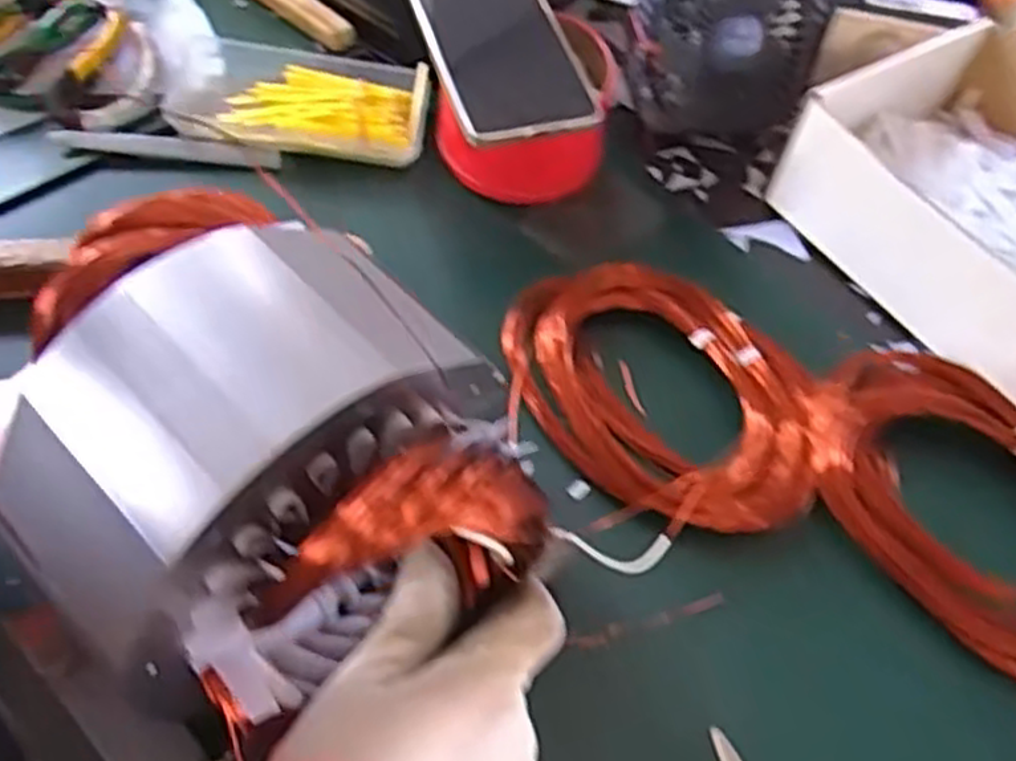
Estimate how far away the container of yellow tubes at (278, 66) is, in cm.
58.3
